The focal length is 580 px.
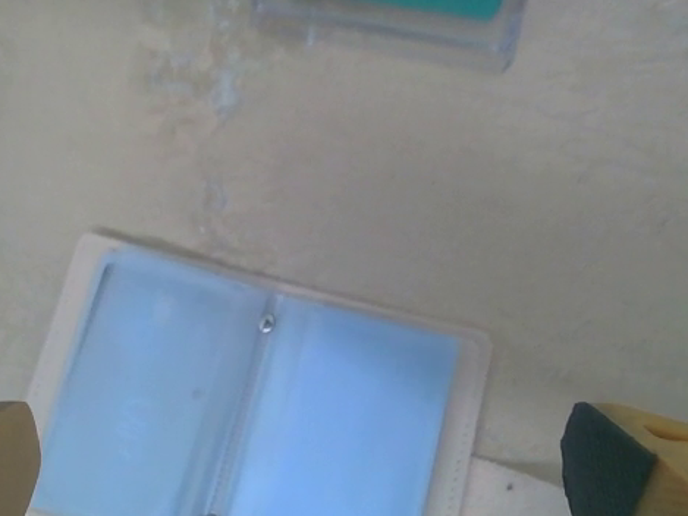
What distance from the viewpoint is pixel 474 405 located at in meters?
0.205

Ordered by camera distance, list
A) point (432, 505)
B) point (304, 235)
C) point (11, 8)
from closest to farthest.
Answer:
point (432, 505)
point (304, 235)
point (11, 8)

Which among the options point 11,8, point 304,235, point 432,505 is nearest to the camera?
point 432,505

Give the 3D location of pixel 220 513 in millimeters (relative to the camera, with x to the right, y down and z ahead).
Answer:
(-43, 89, 204)

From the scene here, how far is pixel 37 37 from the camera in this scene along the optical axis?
24.4 centimetres

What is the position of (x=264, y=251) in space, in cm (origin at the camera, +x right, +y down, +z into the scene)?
(-3.0, -0.3, 22.0)

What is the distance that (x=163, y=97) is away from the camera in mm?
234

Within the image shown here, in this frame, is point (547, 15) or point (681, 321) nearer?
point (681, 321)

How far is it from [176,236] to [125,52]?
0.087 m

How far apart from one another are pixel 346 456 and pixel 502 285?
8.1 cm

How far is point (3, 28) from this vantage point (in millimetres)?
247

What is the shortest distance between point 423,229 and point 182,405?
0.109 meters

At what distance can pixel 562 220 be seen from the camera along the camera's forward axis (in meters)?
0.213

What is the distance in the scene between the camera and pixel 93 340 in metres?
0.216

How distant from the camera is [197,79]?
0.767ft

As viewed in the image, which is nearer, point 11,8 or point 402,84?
point 402,84

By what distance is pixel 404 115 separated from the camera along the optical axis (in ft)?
0.734

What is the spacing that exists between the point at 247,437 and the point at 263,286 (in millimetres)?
54

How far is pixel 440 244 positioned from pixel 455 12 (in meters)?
0.090

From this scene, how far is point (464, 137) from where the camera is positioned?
0.723 ft

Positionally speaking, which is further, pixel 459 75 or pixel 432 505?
pixel 459 75

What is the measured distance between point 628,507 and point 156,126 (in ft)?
0.685

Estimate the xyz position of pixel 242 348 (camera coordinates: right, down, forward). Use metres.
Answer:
(-0.037, 0.033, 0.210)
